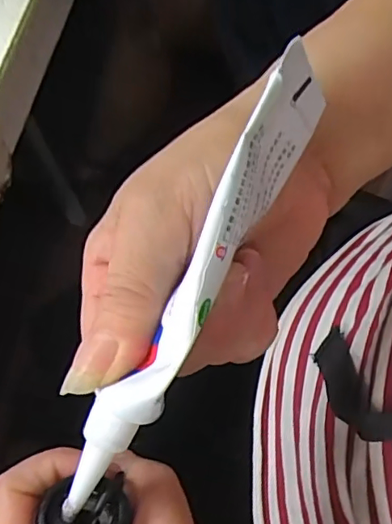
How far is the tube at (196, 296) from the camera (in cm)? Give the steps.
Opposite edges: (311, 65), (62, 521)
Physical span ≈ 14.5 cm
Apparent span = sqrt((311 - 62)^2 + (521 - 65)^2) = 520 px
Focal length ≈ 540 px
Distance from the camera = focal length * physical span / apparent span = 540 * 14.5 / 520 = 15.1 cm
